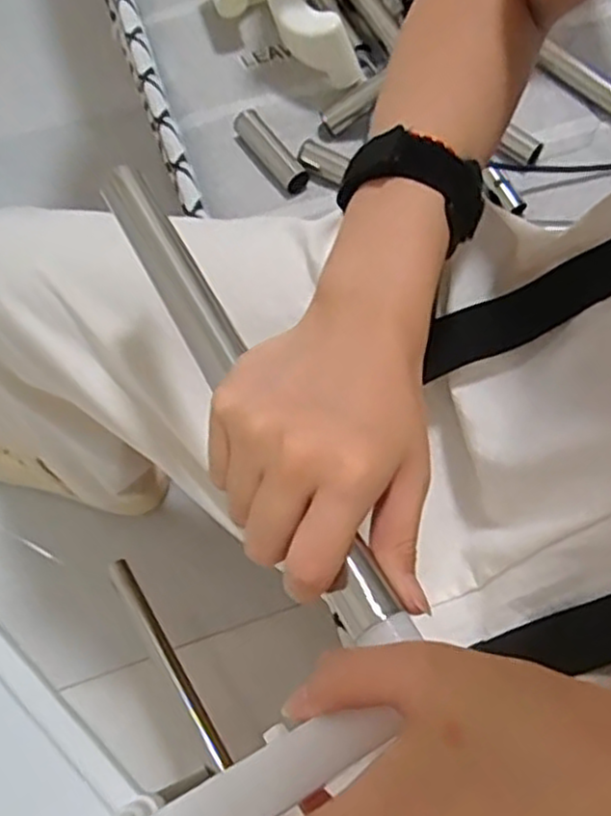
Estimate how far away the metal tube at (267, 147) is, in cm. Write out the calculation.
Edge pixels: (236, 115), (302, 192)
Physical span ≈ 7.9 cm
Apparent span = √((302 - 236)² + (192 - 115)²) = 101 px
Focal length ≈ 730 px
Depth = focal length · physical span / apparent span = 730 · 7.9 / 101 = 57.1 cm
